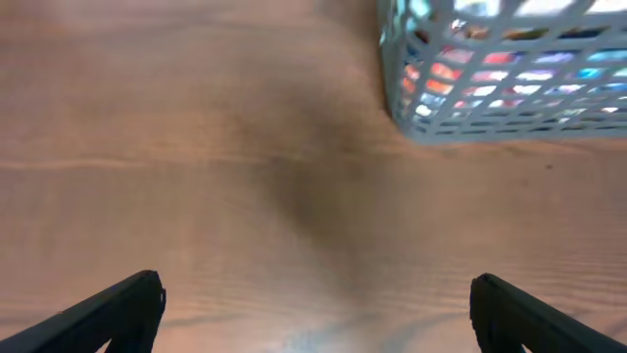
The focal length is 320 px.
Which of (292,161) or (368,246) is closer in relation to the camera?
(368,246)

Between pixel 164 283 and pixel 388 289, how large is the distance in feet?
0.837

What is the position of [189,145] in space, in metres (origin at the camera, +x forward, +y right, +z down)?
(0.425, -0.169, -0.042)

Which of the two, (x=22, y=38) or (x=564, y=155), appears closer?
(x=564, y=155)

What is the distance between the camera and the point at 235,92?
1.481 feet

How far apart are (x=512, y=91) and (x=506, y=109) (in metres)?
0.030

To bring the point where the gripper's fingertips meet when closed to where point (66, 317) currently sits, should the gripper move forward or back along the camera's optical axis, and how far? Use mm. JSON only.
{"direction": "back", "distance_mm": 30}

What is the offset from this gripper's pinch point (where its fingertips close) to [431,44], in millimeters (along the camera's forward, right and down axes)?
(131, 84, -128)

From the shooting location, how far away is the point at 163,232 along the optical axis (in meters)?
0.385

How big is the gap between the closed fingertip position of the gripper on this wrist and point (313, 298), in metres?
0.275

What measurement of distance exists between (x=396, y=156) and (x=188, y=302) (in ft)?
0.988

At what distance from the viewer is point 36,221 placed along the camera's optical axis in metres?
0.397

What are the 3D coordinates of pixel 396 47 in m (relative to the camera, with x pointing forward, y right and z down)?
(0.292, 0.074, -0.119)

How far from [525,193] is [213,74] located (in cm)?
44.6

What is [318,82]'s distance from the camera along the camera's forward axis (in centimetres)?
45.0

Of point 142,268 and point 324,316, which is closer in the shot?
point 324,316

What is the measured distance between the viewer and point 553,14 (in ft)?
0.596

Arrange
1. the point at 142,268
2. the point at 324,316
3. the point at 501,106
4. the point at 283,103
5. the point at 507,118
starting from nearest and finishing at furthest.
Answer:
the point at 501,106 → the point at 507,118 → the point at 324,316 → the point at 142,268 → the point at 283,103

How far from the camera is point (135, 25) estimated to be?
20.01 inches

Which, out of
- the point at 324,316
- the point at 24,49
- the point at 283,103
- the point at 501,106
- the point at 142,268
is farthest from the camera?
the point at 24,49

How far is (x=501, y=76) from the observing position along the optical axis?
0.247 metres

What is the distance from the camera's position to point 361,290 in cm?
35.1

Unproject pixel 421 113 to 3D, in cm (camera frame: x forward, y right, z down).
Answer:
(32.5, 10.8, -6.5)

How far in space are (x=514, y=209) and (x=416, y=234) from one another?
0.122 meters

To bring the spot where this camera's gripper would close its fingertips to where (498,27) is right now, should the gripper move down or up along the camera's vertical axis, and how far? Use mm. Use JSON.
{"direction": "up", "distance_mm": 124}

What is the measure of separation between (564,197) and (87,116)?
637 mm

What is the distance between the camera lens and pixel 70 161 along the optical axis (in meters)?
0.425
